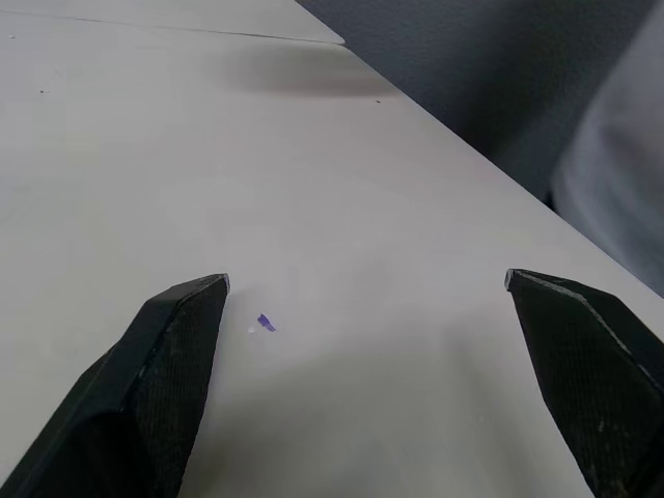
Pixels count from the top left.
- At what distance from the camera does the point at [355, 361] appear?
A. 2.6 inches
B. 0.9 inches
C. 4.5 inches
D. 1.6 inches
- C. 4.5 inches
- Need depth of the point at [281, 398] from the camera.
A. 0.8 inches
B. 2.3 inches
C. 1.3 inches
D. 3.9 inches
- D. 3.9 inches
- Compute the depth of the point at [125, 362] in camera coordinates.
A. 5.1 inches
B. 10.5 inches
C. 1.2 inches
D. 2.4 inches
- D. 2.4 inches
